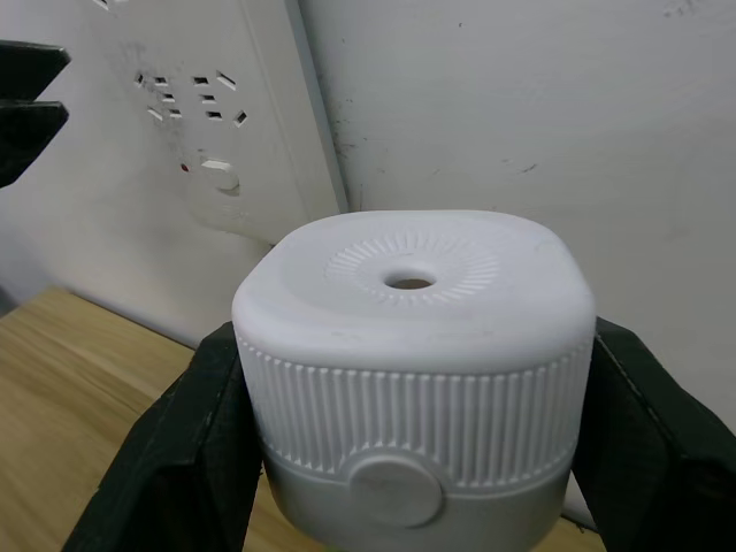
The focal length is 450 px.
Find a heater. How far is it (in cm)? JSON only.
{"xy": [412, 345], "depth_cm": 5.8}
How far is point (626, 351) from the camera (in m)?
0.072
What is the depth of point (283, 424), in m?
0.066
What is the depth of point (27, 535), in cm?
29.4
